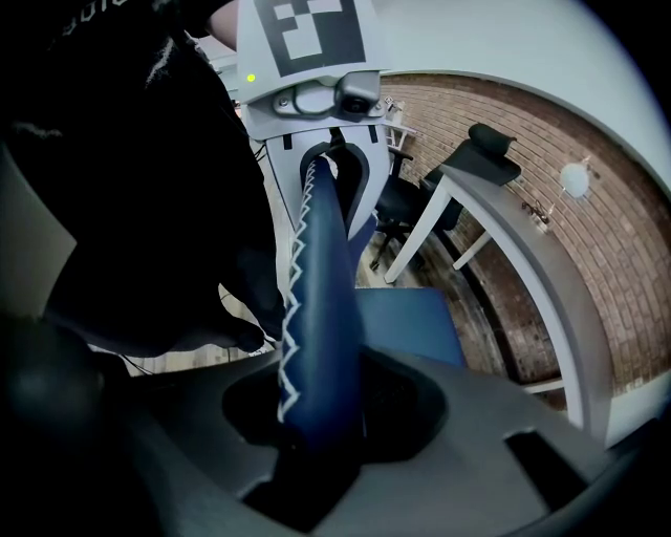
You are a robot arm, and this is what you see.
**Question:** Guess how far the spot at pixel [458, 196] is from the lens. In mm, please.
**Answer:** 418

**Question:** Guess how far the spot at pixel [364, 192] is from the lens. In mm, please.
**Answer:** 130

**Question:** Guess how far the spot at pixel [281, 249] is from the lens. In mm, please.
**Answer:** 1105

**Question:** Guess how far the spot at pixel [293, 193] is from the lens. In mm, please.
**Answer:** 118

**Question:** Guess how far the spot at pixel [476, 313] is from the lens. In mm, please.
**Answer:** 925

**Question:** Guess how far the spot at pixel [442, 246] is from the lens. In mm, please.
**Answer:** 1305

